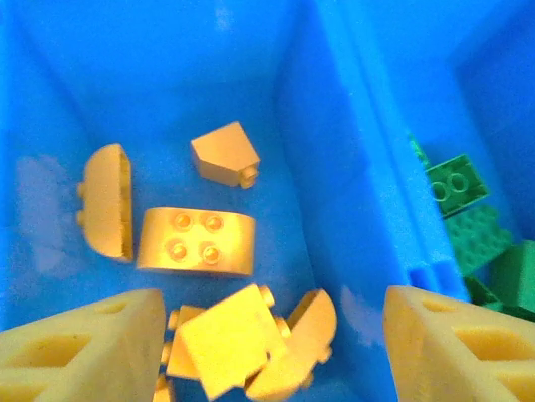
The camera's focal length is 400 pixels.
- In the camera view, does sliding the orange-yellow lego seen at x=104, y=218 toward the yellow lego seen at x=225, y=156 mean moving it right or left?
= right
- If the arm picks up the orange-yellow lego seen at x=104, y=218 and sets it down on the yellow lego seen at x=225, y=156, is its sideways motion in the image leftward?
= no
